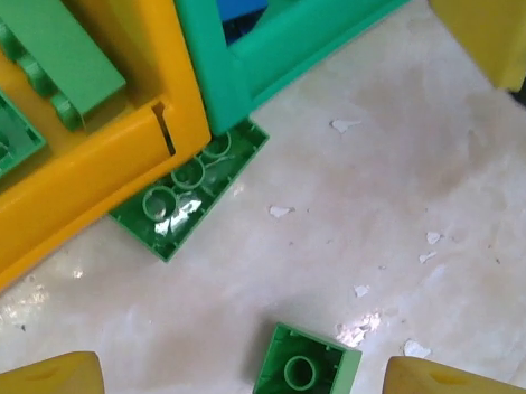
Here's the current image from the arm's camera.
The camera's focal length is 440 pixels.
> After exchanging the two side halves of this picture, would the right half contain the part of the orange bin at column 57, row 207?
yes
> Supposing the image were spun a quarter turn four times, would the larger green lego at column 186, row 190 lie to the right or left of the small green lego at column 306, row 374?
left
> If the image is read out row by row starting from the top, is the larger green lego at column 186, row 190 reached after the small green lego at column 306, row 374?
no
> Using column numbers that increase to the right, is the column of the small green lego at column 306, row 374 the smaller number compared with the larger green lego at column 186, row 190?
no
